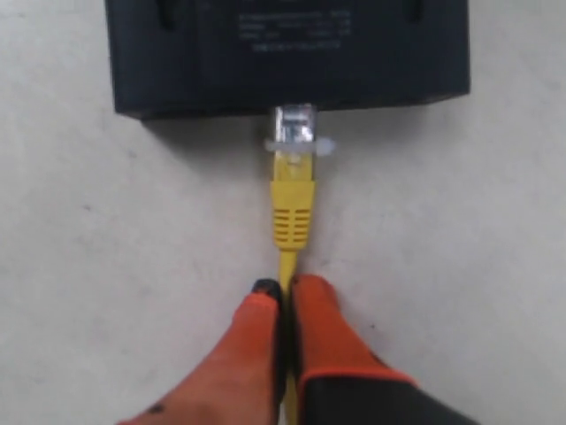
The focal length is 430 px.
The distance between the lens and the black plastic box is 0.096 m.
